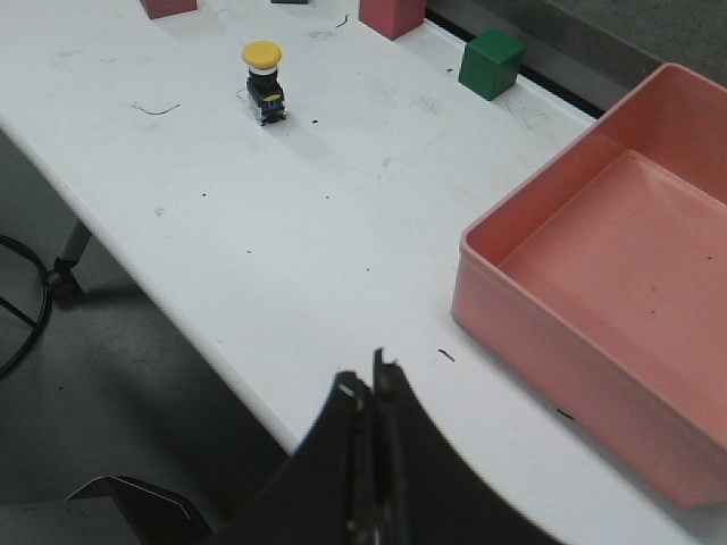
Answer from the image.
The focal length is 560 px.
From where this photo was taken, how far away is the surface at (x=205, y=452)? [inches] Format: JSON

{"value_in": 43.6}

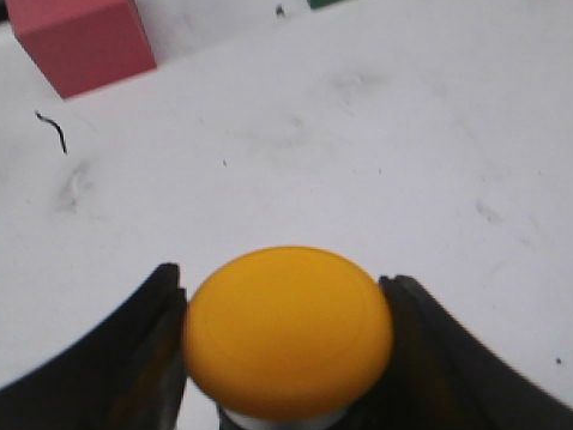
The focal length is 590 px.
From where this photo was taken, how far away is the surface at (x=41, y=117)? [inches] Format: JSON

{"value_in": 13.7}

